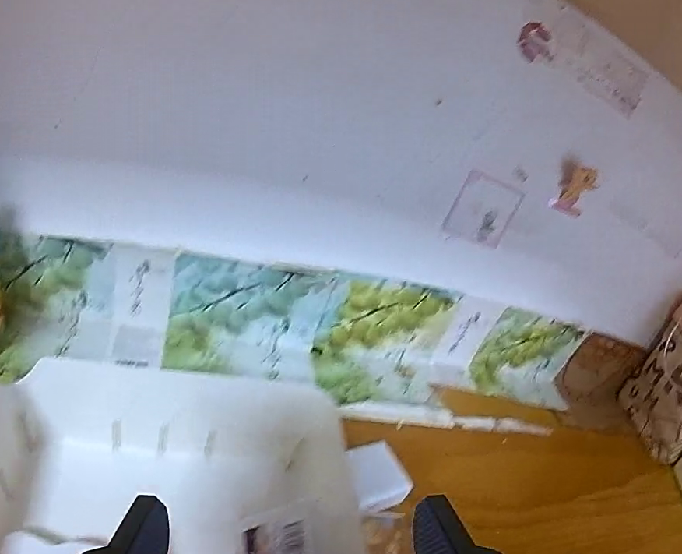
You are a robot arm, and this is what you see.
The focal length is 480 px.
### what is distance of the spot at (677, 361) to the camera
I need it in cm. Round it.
That's 57 cm.

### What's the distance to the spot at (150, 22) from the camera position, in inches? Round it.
Looks like 13 in.

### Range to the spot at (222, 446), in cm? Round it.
The camera is 35 cm from the spot at (222, 446).

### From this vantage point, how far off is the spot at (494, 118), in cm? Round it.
About 42 cm from the camera.

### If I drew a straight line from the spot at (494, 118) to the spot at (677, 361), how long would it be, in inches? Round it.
~18 in

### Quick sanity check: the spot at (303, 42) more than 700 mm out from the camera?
no

